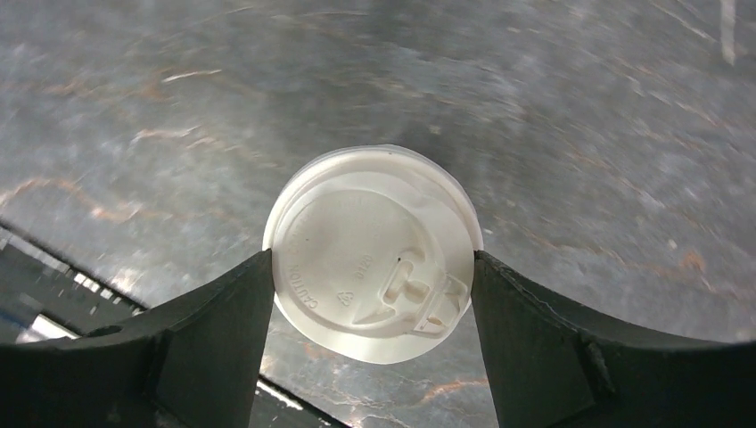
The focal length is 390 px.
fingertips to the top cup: 0.013 meters
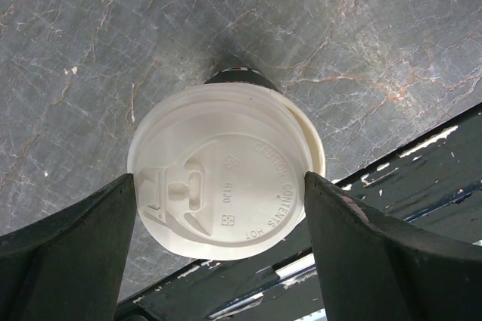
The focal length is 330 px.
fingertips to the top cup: 0.017 meters
